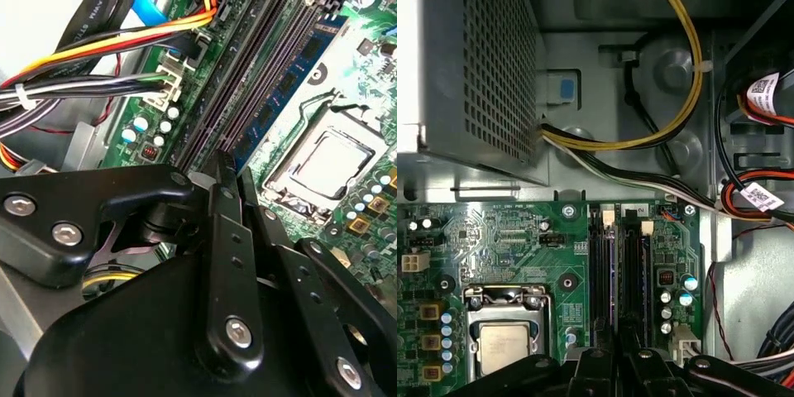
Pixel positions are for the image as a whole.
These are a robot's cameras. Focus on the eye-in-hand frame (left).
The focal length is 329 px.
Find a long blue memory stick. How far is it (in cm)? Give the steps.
Position in the image: (283, 94)
Edge pixels: (234, 159), (336, 16)
Size in pixels = sqrt((336 - 234)^2 + (159 - 16)^2) = 176 px
Actual size: about 7.9 cm
Distance = focal length * actual size / size in pixels = 329 * 7.9 / 176 = 14.8 cm
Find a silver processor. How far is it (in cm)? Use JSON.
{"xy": [328, 165], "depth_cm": 19.0}
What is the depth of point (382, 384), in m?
0.084
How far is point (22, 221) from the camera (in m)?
0.071
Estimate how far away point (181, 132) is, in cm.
17.7
